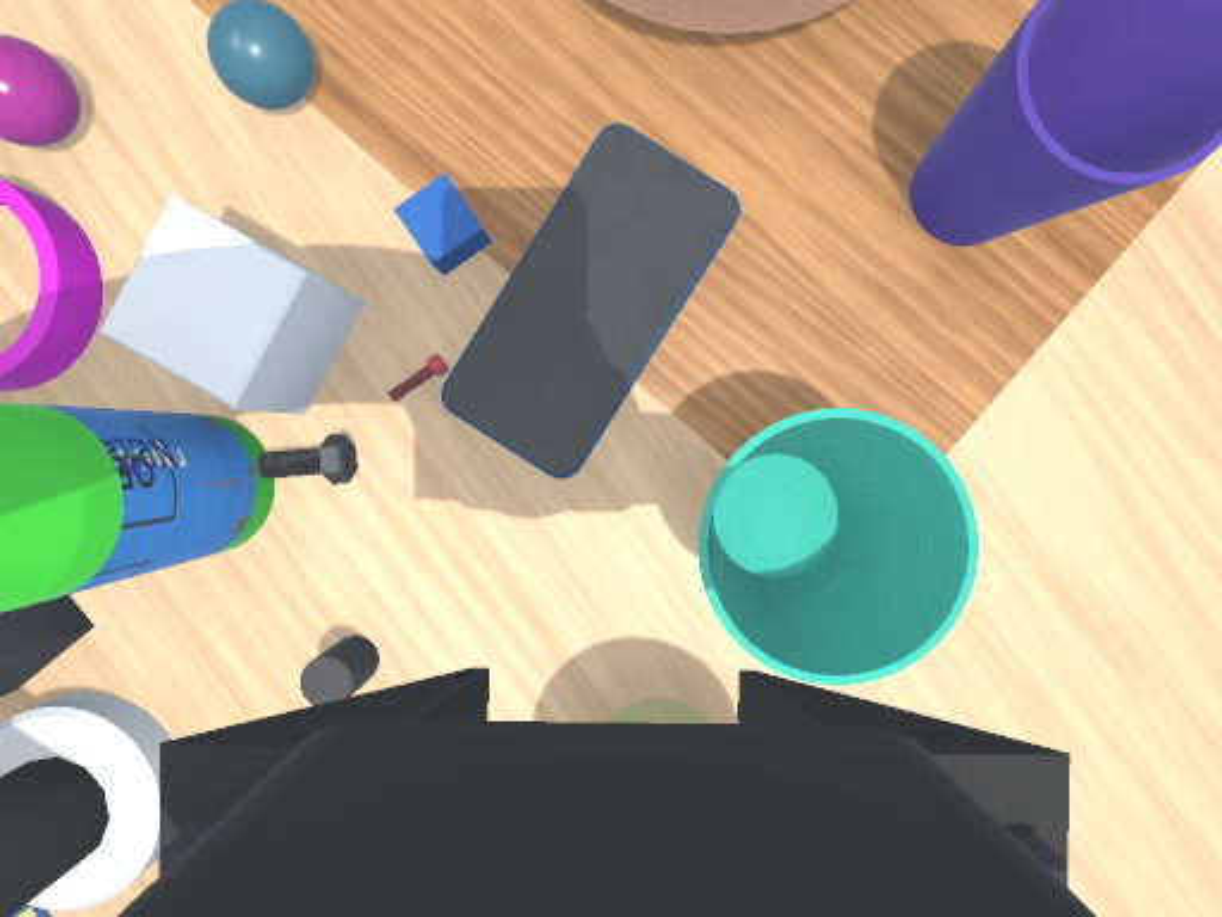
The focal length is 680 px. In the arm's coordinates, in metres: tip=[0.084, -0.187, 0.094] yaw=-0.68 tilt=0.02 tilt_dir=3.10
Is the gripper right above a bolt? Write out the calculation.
Bolt: at (418, 378)
Going straight down, the gripper lands at: (620, 560)
Offset right in the picture ≈ -0.088 m
Offset up in the picture ≈ 0.080 m
Picture right, in the arm's axes = (cos(yaw), sin(yaw)) = (cos(-0.68), sin(-0.68)) = (0.778, -0.629)
Picture up, in the arm's axes = (-sin(yaw), cos(yaw)) = (0.629, 0.778)
Move = offset right × picture right + offset up × picture up = -0.088 × (0.778, -0.629) + 0.080 × (0.629, 0.778) = (-0.018, 0.118) m
Target = tip + move = (0.084, -0.187) + (-0.018, 0.118) = (0.066, -0.069) m
Length of the move = √((-0.018)² + 0.118²) = 0.119 m
Lined up (within 0.02 m)? 0.119 ≥ 0.02, so no
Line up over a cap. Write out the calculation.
Cap: at (340, 669)
Going straight down, the gripper lands at: (620, 560)
Offset right in the picture ≈ -0.114 m
Offset up in the picture ≈ -0.041 m
Picture right, in the arm's axes = (cos(yaw), sin(yaw)) = (cos(-0.68), sin(-0.68)) = (0.778, -0.629)
Picture up, in the arm's axes = (-sin(yaw), cos(yaw)) = (0.629, 0.778)
Move = offset right × picture right + offset up × picture up = -0.114 × (0.778, -0.629) + (-0.041) × (0.629, 0.778) = (-0.114, 0.040) m
Target = tip + move = (0.084, -0.187) + (-0.114, 0.040) = (-0.030, -0.147) m
Length of the move = √((-0.114)² + 0.040²) = 0.121 m
Lined up before the move (within 0.02 m)? 0.121 ≥ 0.02, so no
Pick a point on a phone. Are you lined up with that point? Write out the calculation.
Phone: at (590, 302)
Going straight down, the gripper lands at: (620, 560)
Offset right in the picture ≈ -0.014 m
Offset up in the picture ≈ 0.114 m
Picture right, in the arm's axes = (cos(yaw), sin(yaw)) = (cos(-0.68), sin(-0.68)) = (0.778, -0.629)
Picture up, in the arm's axes = (-sin(yaw), cos(yaw)) = (0.629, 0.778)
Move = offset right × picture right + offset up × picture up = -0.014 × (0.778, -0.629) + 0.114 × (0.629, 0.778) = (0.061, 0.097) m
Target = tip + move = (0.084, -0.187) + (0.061, 0.097) = (0.145, -0.090) m
Length of the move = √(0.061² + 0.097²) = 0.115 m
Lined up (within 0.02 m)? 0.115 ≥ 0.02, so no
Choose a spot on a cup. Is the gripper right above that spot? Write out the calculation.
Cup: at (838, 545)
Going straight down, the gripper lands at: (620, 560)
Offset right in the picture ≈ 0.093 m
Offset up in the picture ≈ 0.010 m
Picture right, in the arm's axes = (cos(yaw), sin(yaw)) = (cos(-0.68), sin(-0.68)) = (0.778, -0.629)
Picture up, in the arm's axes = (-sin(yaw), cos(yaw)) = (0.629, 0.778)
Move = offset right × picture right + offset up × picture up = 0.093 × (0.778, -0.629) + 0.010 × (0.629, 0.778) = (0.079, -0.051) m
Target = tip + move = (0.084, -0.187) + (0.079, -0.051) = (0.163, -0.238) m
Length of the move = √(0.079² + (-0.051)²) = 0.094 m
Lined up (within 0.02 m)? 0.094 ≥ 0.02, so no
